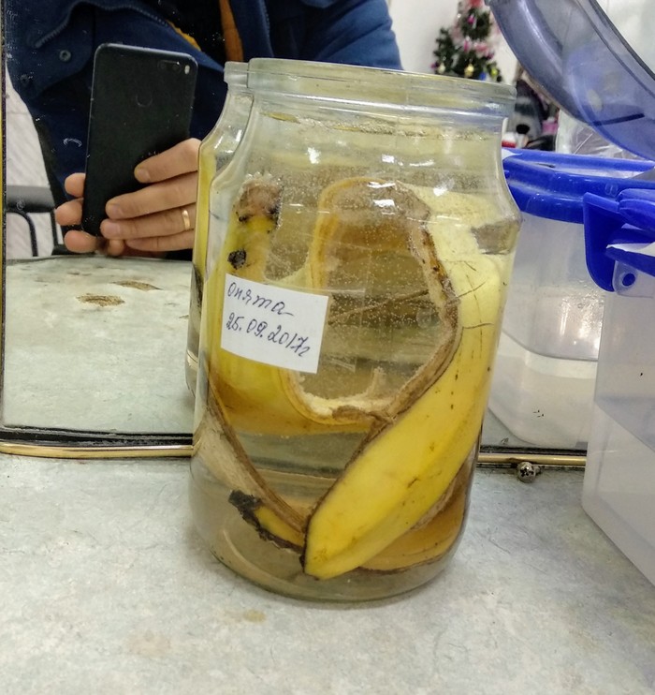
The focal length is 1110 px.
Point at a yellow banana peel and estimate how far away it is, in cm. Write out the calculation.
Position in the image: (415, 431)
Opposite edges: (340, 574), (497, 268)
Size in the image = sqrt((497 - 340)^2 + (574 - 268)^2) = 344 px
True size: about 10.3 cm
Distance from the camera = focal length * true size / size in the image = 1110 * 10.3 / 344 = 33.2 cm
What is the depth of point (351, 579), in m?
0.336
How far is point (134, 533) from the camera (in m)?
0.364
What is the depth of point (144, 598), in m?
0.335
